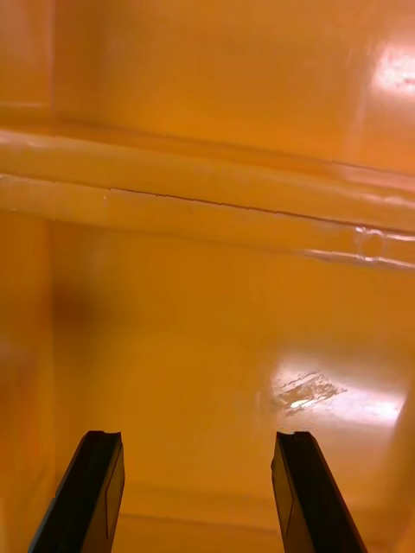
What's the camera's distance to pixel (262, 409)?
24.5 cm.
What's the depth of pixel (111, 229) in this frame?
19.7 cm.
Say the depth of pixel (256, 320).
21.8 cm.
